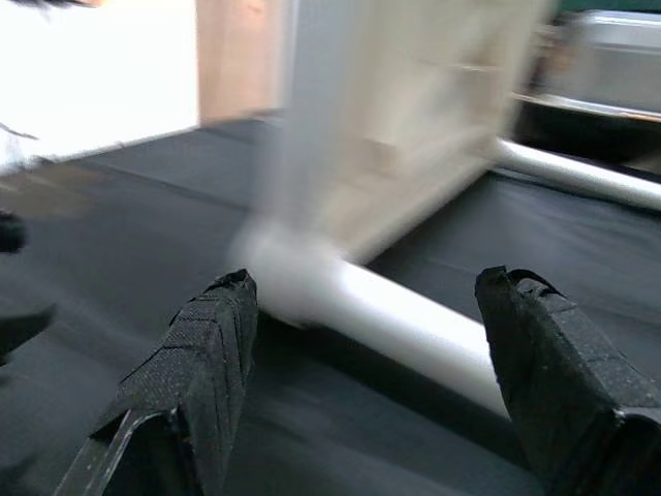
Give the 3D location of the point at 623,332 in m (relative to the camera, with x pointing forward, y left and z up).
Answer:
(0.289, -0.206, -0.064)

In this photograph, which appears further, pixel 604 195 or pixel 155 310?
pixel 604 195

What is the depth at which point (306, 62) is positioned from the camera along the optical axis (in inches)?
7.10

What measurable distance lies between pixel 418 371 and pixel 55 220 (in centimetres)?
28.5

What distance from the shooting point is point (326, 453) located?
0.573 ft

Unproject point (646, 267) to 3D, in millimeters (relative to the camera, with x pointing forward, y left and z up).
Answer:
(393, -301, -24)

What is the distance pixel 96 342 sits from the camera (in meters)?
0.210

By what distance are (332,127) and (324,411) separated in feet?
0.430

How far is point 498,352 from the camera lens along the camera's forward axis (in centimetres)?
9.1

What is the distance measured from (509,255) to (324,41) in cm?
27.4

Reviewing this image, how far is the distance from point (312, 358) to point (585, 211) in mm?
449

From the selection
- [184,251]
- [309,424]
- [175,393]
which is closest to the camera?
[175,393]

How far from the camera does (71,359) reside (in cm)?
19.8

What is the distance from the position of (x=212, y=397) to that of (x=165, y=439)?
12 millimetres

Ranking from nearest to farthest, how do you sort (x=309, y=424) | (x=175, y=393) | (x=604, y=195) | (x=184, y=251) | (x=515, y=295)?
1. (x=175, y=393)
2. (x=515, y=295)
3. (x=309, y=424)
4. (x=184, y=251)
5. (x=604, y=195)

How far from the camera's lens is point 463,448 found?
184 millimetres

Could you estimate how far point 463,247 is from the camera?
374 millimetres

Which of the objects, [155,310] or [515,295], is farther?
[155,310]

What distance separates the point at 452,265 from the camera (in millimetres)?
340

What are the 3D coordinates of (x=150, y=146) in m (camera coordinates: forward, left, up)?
(0.501, 0.219, 0.116)

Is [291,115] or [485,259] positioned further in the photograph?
[485,259]

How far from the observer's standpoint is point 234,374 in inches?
3.26

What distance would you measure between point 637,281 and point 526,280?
1.173ft
